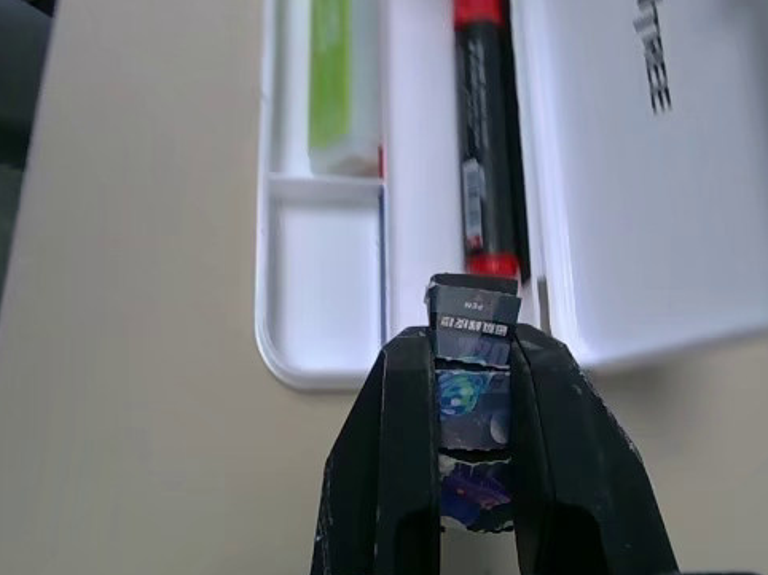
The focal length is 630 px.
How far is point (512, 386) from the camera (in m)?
0.110
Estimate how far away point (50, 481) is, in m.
0.170
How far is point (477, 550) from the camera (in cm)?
18.8
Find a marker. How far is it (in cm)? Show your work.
Position in the image: (486, 188)
Endpoints: (459, 119), (507, 116)
Apparent span = sqrt((507 - 459)^2 + (119 - 116)^2) = 48 px
Physical span ≈ 1.6 cm
Distance = focal length * physical span / apparent span = 630 * 1.6 / 48 = 21.0 cm
